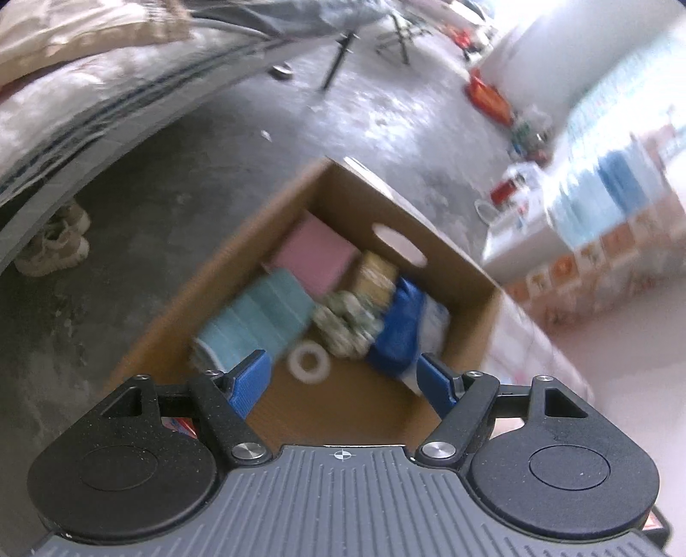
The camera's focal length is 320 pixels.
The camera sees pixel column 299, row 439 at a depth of 32.3 centimeters.
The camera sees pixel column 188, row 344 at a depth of 29.8 centimeters.
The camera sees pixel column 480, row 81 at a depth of 169.3 centimeters.
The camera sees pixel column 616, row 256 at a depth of 55.1 centimeters.
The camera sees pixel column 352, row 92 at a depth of 127.5 centimeters.
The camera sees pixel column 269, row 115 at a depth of 104.0 centimeters.
